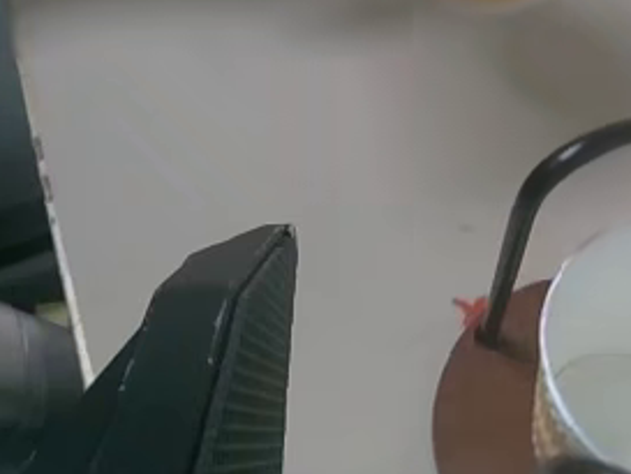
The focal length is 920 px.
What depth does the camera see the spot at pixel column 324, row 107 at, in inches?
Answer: 14 in
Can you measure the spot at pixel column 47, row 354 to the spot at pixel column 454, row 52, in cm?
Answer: 33 cm
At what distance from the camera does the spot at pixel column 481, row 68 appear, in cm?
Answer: 36 cm
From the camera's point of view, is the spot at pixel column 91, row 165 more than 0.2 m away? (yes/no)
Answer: yes
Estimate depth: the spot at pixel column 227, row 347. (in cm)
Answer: 7 cm
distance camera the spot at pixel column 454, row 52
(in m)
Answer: 0.36 m
